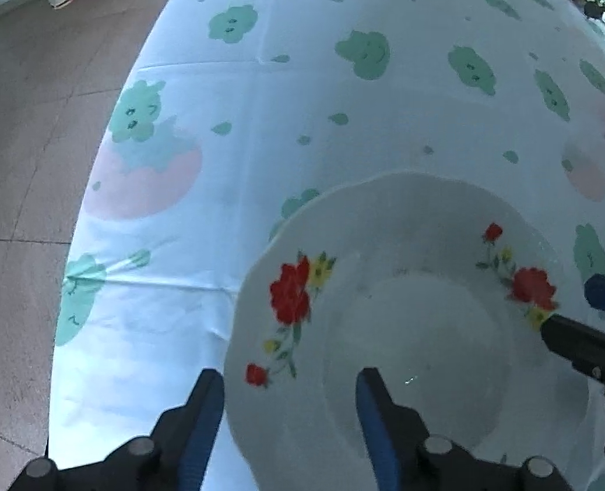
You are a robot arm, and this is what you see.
### From this vantage point, how far off is the spot at (377,243)?
16.5 cm.

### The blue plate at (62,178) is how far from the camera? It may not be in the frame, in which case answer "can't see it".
can't see it

### Can you tell if the white plate at (392,332) is more than 9 cm away from the camera? Yes or no? It may not be in the frame, in which case answer "can't see it".
Yes.

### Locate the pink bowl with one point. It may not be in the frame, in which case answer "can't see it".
can't see it

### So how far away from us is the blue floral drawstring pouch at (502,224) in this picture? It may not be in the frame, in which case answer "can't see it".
can't see it

